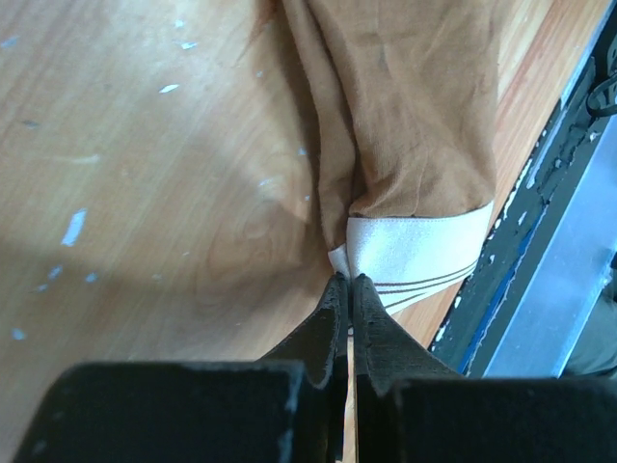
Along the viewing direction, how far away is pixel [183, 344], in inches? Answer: ~5.1 inches
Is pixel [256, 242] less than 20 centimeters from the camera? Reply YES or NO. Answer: YES
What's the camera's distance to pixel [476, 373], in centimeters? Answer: ~32.2 centimeters
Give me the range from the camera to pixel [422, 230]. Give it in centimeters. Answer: ~13.7 centimeters
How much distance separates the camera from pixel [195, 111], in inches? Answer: ~4.3 inches
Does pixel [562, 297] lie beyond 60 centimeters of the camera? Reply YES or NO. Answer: NO
